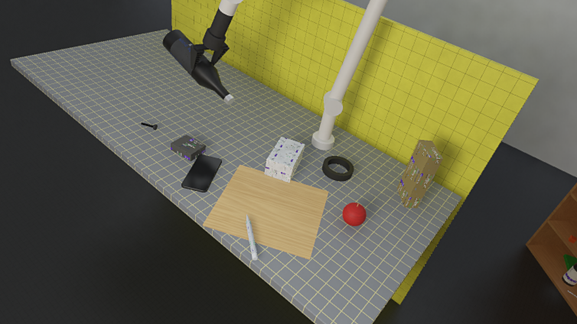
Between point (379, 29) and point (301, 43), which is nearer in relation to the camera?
point (379, 29)

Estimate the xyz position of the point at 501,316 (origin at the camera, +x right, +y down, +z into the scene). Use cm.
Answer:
(99.7, 72.5, 180.1)

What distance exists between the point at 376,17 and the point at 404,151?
1.723ft

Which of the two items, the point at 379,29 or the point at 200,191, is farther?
the point at 379,29

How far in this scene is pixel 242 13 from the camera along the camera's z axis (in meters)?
1.663

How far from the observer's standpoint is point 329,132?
135.8 cm

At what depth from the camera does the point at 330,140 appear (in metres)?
1.381

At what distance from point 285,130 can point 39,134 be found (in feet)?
5.379

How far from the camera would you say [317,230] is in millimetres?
1084

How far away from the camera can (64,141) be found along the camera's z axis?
2249 mm

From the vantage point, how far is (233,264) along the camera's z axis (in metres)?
1.791

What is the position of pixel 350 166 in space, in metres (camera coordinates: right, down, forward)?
(0.209, 0.014, 1.300)

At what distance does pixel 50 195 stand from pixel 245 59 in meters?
1.168

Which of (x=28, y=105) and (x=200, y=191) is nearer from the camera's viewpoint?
(x=200, y=191)

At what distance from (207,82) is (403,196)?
0.715 meters

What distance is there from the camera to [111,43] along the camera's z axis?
175.2 centimetres

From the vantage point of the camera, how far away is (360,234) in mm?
1097

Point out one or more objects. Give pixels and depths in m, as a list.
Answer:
- box (284, 159): 1.203 m
